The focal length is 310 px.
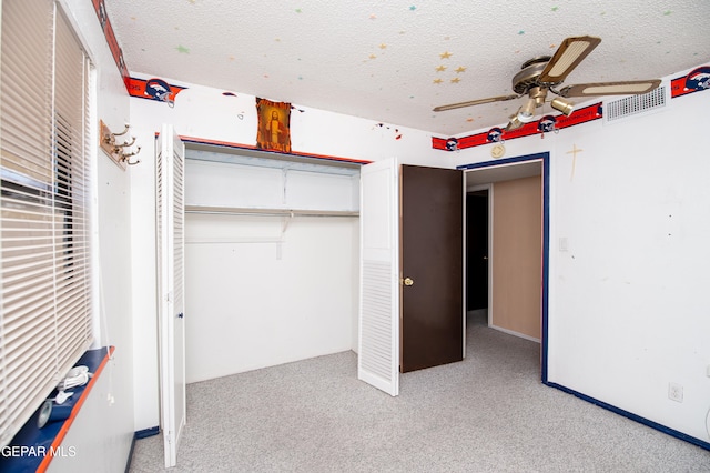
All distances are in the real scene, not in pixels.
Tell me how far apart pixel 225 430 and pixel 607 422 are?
2.85m

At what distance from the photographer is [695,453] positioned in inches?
78.2

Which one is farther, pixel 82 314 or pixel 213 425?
pixel 213 425

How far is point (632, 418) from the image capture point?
2342 millimetres

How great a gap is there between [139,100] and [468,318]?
510cm

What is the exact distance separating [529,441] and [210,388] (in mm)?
2591

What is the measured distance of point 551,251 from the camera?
114 inches

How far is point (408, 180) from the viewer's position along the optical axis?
3.10 metres

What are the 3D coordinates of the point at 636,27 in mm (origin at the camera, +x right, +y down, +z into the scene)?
(1532, -1139, 1665)

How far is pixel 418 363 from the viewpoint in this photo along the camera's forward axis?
3.18 metres

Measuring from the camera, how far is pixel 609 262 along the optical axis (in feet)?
8.23

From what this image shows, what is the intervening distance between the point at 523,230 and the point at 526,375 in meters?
1.97

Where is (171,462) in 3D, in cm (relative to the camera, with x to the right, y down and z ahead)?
(-111, 137, 185)

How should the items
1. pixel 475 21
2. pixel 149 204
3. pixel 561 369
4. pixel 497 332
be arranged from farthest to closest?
pixel 497 332
pixel 561 369
pixel 149 204
pixel 475 21

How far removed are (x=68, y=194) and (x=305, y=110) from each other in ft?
6.48

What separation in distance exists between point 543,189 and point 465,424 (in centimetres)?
222

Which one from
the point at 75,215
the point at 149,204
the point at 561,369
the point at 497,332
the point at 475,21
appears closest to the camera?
the point at 75,215

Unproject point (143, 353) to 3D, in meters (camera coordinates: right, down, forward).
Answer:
(-1.48, 0.82, 2.14)

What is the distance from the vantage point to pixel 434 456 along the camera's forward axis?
1951 mm

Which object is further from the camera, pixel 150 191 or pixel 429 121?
pixel 429 121

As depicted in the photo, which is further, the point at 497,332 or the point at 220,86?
the point at 497,332

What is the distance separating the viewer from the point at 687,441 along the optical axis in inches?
82.3

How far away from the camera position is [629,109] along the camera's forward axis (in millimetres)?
2371
